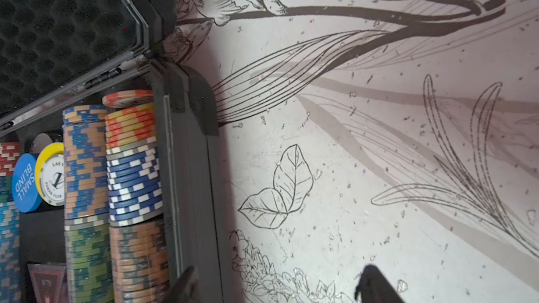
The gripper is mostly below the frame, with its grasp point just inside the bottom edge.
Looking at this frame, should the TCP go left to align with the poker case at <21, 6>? yes
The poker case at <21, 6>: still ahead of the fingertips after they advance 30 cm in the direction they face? no
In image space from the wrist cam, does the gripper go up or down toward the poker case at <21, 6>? up
